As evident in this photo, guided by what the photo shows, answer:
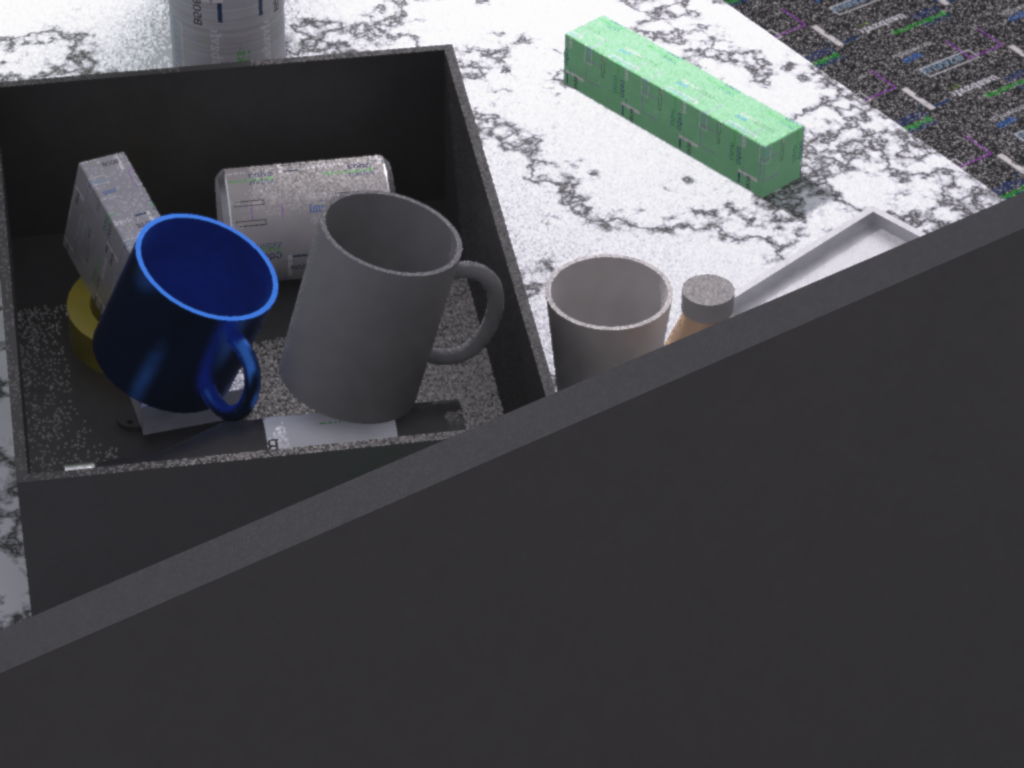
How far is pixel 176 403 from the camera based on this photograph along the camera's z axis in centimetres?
187.1

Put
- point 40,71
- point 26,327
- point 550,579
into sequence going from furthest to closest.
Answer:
1. point 40,71
2. point 26,327
3. point 550,579

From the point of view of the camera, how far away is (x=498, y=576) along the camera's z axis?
1.267 metres

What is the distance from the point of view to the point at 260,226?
2.007 metres

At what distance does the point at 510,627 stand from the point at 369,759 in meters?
0.077

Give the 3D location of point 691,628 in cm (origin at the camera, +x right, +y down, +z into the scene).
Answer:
(7.6, 10.4, 136.2)

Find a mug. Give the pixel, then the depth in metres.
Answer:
[178,337], 1.837 metres

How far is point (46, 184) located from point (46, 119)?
0.050 m

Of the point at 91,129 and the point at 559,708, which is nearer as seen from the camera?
the point at 559,708

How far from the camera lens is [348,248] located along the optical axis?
1.855 m

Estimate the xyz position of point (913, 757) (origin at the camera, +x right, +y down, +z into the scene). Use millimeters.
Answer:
(191, 178, 1523)

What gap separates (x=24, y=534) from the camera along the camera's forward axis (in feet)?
5.702

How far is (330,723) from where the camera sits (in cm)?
125.3

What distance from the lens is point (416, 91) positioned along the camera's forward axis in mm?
2078

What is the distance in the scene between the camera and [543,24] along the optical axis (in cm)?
231.4

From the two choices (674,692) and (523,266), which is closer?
(674,692)

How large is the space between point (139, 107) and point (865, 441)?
2.665ft

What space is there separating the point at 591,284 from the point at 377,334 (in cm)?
17.6
